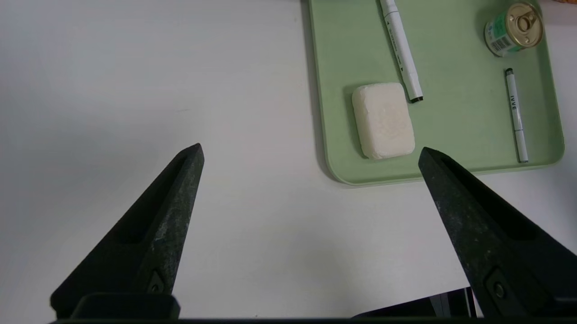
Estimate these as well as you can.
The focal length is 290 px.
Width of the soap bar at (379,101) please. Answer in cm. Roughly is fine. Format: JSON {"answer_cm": 6}
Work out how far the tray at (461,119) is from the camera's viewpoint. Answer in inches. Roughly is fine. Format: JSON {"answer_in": 15}
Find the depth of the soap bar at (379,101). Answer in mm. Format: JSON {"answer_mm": 326}
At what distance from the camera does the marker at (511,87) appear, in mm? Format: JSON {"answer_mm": 417}
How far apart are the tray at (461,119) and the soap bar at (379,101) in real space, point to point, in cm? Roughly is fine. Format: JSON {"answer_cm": 15}
